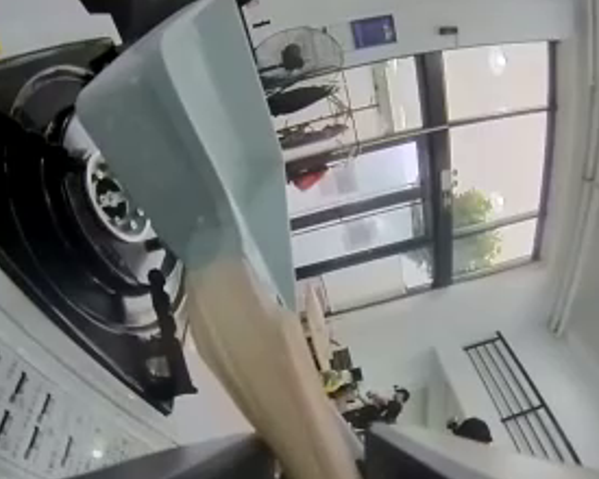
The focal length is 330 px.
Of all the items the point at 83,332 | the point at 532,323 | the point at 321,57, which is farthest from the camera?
the point at 532,323

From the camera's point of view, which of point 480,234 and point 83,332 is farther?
point 480,234

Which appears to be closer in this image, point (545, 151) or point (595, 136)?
point (595, 136)

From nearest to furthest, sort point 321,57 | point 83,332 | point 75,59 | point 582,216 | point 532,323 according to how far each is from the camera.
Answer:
1. point 83,332
2. point 75,59
3. point 321,57
4. point 582,216
5. point 532,323

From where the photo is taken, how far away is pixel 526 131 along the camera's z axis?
386.2 centimetres

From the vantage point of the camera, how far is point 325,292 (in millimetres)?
4913

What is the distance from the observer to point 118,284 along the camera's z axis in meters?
0.178

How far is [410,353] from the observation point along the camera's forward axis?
5.400m

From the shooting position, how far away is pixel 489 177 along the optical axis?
4173 millimetres

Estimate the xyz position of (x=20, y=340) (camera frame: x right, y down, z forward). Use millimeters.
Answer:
(-111, 38, 104)

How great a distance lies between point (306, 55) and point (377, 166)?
5.329ft

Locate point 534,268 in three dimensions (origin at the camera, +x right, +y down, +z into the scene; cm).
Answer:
(396.6, 43.0, 479.9)

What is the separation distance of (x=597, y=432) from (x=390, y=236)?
4389mm

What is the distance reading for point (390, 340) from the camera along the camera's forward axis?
5.229 meters

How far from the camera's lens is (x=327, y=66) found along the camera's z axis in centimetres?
302.9

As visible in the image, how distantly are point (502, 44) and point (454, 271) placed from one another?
3.312 meters

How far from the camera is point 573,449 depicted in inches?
127.36

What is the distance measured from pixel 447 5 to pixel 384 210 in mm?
2533

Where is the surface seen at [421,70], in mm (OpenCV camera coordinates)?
(1342, -1915, 3379)

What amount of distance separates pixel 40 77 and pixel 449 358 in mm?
6076

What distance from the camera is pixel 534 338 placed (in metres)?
4.961

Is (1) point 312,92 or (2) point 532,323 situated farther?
(2) point 532,323

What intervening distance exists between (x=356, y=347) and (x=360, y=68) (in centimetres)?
412.1
